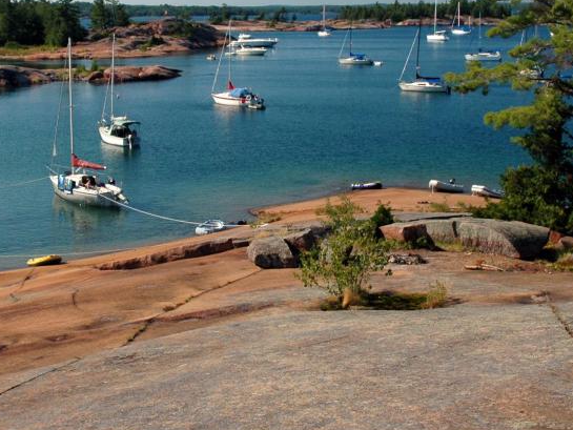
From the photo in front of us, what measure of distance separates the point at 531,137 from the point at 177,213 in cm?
2118

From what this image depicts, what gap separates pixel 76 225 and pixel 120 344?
28.8 meters

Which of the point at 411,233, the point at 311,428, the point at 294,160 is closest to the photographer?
the point at 311,428

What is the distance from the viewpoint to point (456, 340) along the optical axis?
13.1m

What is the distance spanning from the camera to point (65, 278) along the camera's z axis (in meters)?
28.0

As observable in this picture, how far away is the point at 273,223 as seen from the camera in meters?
35.0

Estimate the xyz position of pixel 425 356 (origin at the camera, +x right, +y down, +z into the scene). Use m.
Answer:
(1.98, 2.03, 12.42)

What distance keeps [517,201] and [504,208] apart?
2.13 ft

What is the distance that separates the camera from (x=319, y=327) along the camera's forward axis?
47.7 ft

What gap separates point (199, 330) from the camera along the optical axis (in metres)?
15.7

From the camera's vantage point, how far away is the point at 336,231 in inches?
731

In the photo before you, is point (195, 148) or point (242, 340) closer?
point (242, 340)

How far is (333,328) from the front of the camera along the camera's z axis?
14.4 meters

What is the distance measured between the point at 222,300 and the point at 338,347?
6.01 meters

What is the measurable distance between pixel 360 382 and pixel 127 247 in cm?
2927

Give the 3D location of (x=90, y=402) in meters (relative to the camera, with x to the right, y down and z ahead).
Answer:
(-2.81, 2.66, 11.96)

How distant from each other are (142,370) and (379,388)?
4.00 m

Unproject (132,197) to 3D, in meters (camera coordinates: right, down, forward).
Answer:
(-9.39, -1.09, 50.09)

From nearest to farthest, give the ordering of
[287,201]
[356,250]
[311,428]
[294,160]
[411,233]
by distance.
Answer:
[311,428], [356,250], [411,233], [287,201], [294,160]

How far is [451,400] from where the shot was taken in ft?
35.2

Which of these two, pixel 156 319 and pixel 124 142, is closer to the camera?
pixel 156 319

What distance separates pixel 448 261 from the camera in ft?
72.7
